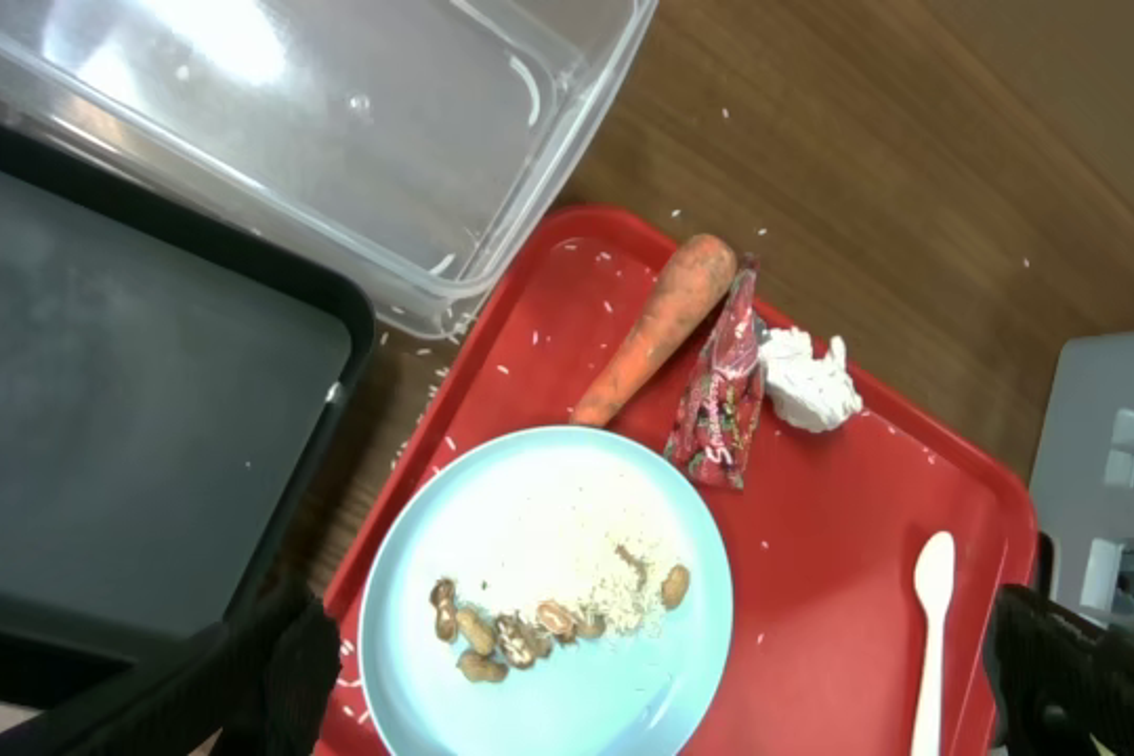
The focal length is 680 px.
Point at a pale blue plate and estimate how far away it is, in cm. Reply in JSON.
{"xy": [614, 696], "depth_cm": 34.9}
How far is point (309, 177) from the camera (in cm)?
32.5
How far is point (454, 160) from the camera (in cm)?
35.4
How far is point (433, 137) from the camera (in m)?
0.352
